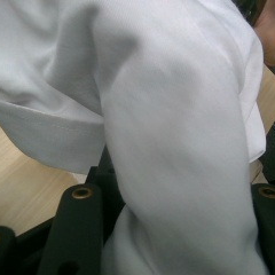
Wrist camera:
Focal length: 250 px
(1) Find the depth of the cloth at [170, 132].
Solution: 2.3 inches
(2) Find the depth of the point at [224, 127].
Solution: 2.3 inches
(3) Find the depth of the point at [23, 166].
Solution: 12.4 inches
